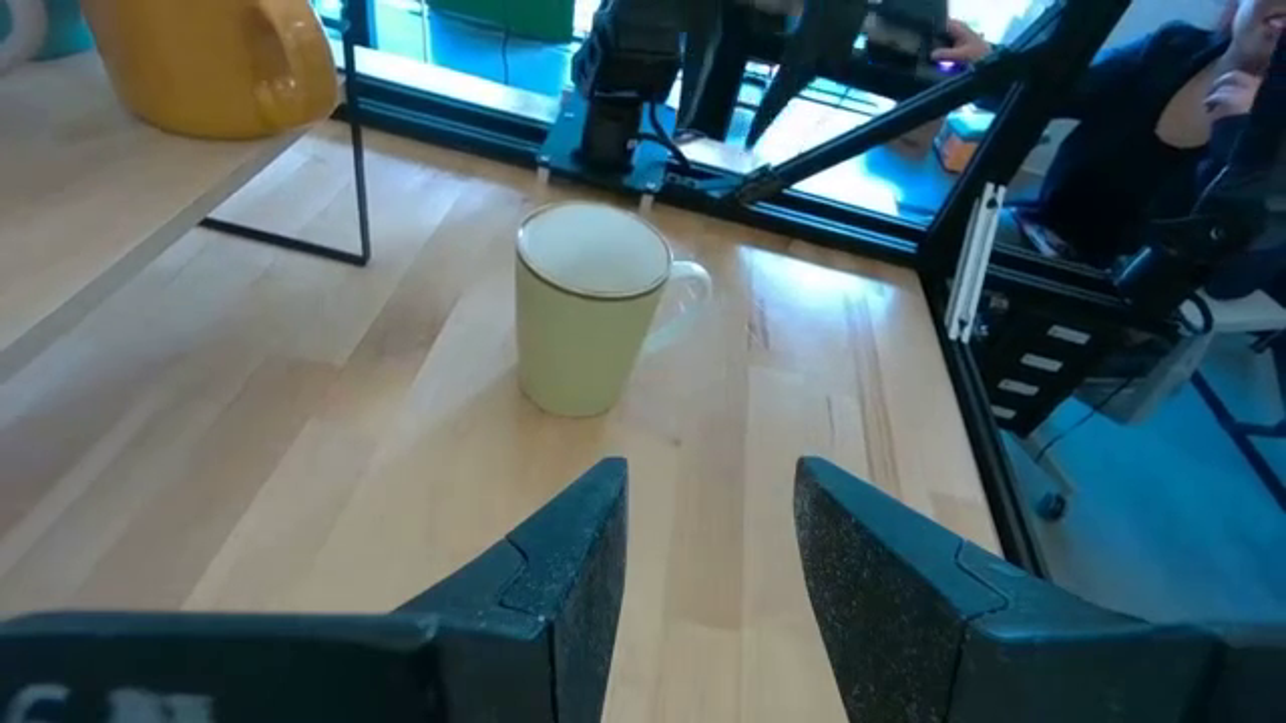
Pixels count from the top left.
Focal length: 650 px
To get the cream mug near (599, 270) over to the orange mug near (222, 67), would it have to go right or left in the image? left
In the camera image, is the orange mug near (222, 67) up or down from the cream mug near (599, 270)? up
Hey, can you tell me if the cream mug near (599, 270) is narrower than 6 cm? nope
